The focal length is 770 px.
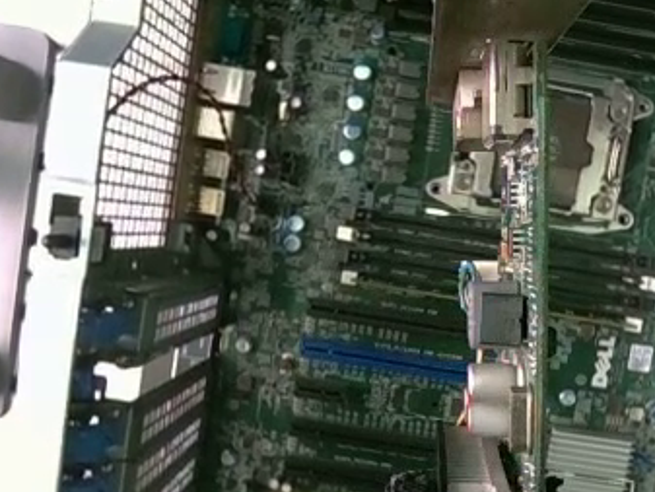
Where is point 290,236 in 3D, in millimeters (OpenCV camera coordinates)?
(-17, -4, 381)

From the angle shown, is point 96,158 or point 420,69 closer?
point 96,158

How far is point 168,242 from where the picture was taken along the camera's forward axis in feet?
1.18

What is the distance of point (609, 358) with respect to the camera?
36.6cm

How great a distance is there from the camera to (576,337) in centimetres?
36.9

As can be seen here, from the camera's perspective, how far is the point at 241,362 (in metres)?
0.39

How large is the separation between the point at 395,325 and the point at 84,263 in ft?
0.56

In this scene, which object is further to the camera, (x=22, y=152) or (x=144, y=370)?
(x=22, y=152)

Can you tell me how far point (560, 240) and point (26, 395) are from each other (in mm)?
244

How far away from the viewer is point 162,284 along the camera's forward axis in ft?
1.04

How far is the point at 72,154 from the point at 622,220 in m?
0.25

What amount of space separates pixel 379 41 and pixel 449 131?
0.06 meters

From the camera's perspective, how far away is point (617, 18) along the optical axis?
1.185ft

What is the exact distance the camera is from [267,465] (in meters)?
0.39

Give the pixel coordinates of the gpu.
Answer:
(527,308)

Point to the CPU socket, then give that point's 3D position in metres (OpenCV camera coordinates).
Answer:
(593, 162), at (0.130, -0.041, 0.363)

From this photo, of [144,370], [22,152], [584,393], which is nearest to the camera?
[144,370]

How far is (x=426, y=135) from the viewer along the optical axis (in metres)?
0.38

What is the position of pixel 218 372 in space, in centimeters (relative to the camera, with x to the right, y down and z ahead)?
(-5.4, 6.4, 39.6)
